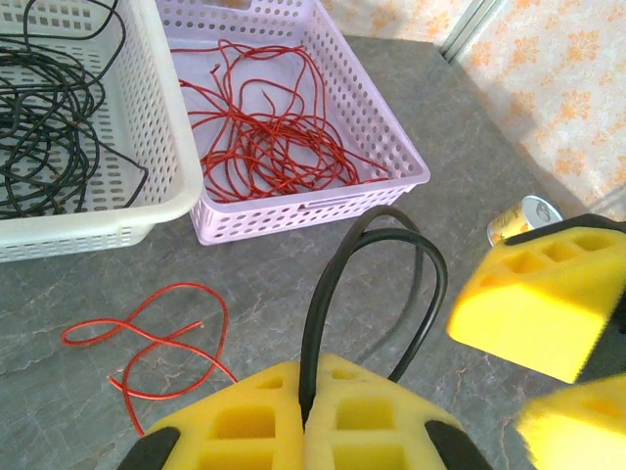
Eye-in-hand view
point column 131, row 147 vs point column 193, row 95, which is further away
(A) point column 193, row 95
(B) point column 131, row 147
(A)
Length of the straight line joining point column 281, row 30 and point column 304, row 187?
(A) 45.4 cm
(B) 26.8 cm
(B)
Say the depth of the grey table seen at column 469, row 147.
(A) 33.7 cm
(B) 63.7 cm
(B)
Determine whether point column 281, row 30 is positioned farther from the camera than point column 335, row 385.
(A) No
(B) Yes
(B)
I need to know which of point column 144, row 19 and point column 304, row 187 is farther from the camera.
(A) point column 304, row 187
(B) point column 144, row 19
(A)
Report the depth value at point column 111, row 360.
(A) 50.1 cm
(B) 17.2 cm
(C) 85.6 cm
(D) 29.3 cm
(D)
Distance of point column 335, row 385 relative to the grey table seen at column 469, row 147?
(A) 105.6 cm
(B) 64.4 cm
(B)
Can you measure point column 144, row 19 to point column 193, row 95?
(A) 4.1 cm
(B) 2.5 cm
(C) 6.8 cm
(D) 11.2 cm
(D)
